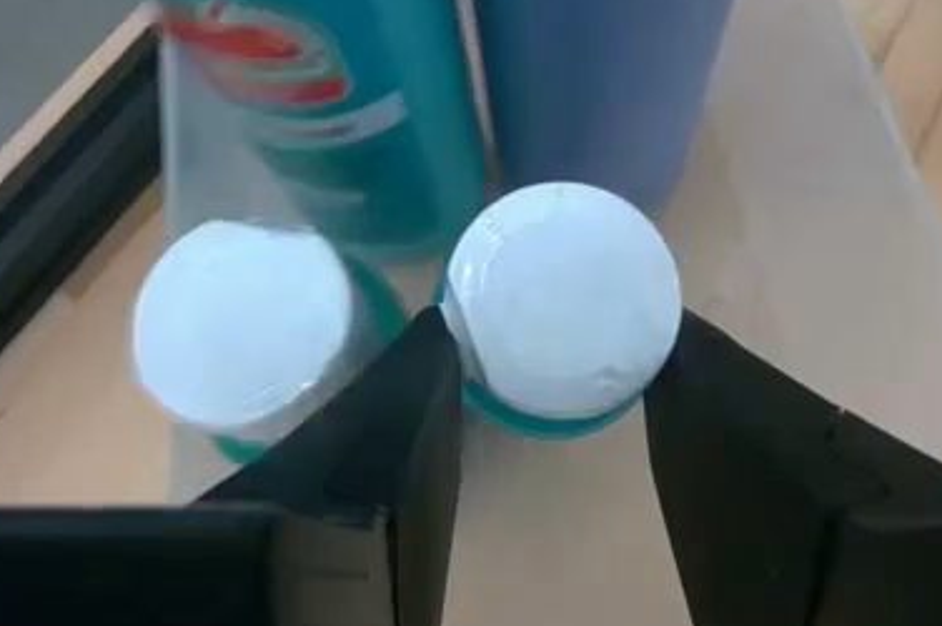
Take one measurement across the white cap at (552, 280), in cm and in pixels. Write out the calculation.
Actual span ≈ 2.7 cm
Opposite edges: (511, 197), (617, 407)
Span in the image = sqrt((617 - 511)^2 + (407 - 197)^2) = 235 px
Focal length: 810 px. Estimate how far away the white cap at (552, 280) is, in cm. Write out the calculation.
Depth = focal length * actual span / span in the image = 810 * 2.7 / 235 = 9.3 cm
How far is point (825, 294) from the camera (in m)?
0.192
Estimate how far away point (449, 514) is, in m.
0.086
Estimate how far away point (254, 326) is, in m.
0.094
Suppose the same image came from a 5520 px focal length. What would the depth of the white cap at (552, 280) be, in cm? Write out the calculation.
Depth = focal length * actual span / span in the image = 5520 * 2.7 / 235 = 63.4 cm
